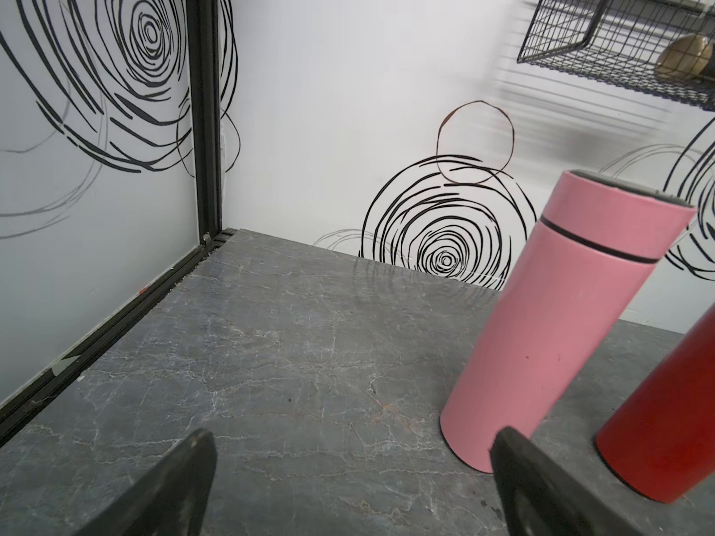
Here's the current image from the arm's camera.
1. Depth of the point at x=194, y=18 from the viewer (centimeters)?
40.3 centimeters
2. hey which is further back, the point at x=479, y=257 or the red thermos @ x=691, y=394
the point at x=479, y=257
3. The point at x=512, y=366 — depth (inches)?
8.1 inches
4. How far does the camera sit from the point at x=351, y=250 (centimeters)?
56.8 centimeters
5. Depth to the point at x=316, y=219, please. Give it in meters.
0.546 meters
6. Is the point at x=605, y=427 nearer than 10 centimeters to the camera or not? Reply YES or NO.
NO
